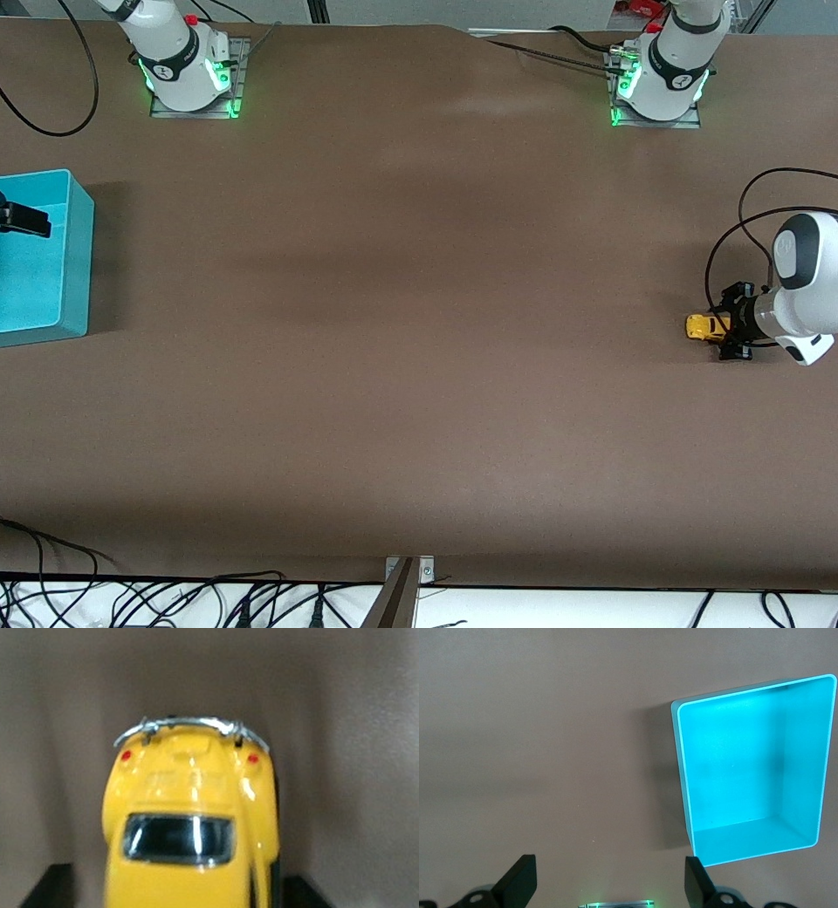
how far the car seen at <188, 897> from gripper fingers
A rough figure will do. 60 millimetres
